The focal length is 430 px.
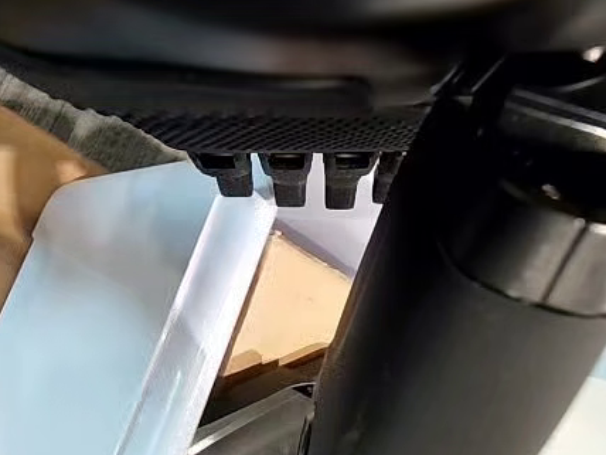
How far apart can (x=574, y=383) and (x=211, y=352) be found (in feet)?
0.60

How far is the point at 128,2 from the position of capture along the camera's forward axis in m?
0.05

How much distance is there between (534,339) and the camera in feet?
0.18

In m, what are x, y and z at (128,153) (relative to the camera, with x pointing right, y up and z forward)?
(-0.259, 0.109, 0.649)

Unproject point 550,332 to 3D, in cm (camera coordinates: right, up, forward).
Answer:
(3.3, -1.4, 5.5)

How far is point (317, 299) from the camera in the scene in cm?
42.9

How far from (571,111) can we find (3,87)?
0.65 meters

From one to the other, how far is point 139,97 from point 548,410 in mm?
76

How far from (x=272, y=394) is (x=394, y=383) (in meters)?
0.31

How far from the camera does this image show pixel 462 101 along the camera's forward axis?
57mm

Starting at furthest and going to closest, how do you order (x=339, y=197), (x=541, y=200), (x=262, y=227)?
(x=262, y=227)
(x=339, y=197)
(x=541, y=200)

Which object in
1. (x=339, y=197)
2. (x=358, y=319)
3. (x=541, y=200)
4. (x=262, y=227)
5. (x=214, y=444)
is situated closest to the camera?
(x=541, y=200)

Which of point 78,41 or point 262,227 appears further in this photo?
point 262,227

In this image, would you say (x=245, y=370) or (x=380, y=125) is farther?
(x=245, y=370)

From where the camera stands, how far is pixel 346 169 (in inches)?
5.00

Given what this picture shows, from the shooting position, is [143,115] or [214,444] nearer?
[143,115]

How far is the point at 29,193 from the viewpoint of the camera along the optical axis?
1.416ft

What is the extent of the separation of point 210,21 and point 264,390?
0.35 m

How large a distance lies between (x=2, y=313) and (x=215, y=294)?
12.43 inches

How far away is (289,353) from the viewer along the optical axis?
1.331 ft

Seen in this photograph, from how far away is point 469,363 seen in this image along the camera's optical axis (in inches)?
2.36

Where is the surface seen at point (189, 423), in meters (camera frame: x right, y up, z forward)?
(-0.056, -0.096, 0.211)

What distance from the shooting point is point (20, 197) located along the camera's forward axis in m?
0.43
